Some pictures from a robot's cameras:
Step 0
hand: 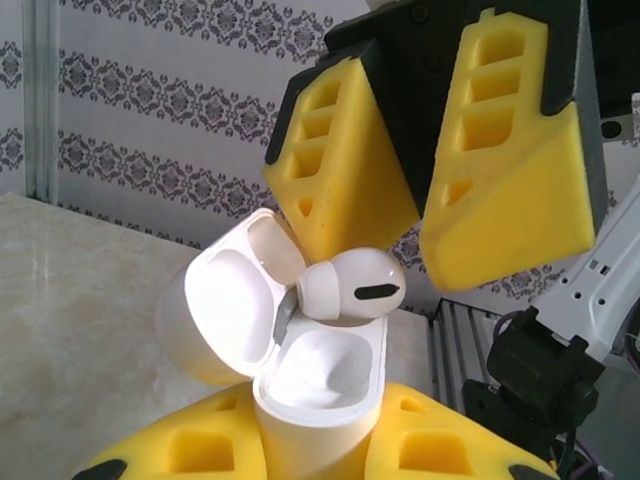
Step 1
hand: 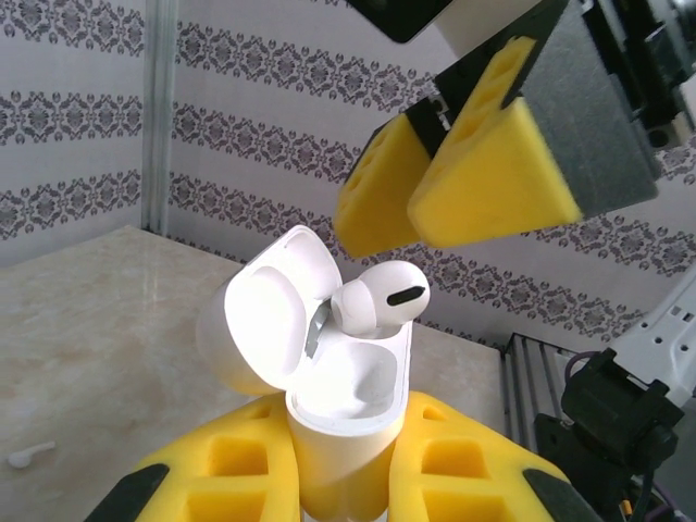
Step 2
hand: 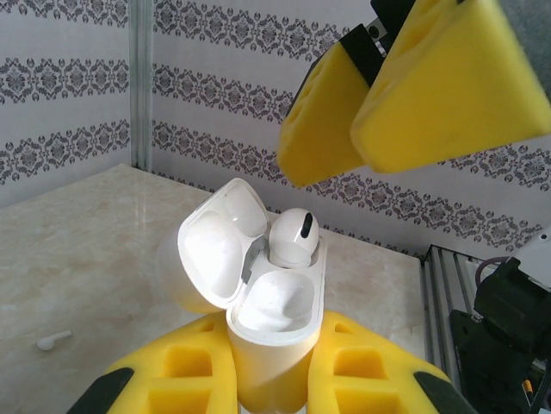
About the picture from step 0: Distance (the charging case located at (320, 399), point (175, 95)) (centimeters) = 74
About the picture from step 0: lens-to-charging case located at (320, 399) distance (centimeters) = 8
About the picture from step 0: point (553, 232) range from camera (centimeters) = 9
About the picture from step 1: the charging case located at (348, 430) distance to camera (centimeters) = 7
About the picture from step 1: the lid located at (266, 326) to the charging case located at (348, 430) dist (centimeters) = 2
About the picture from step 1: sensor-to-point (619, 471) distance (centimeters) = 39
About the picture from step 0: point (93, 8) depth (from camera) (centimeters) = 70
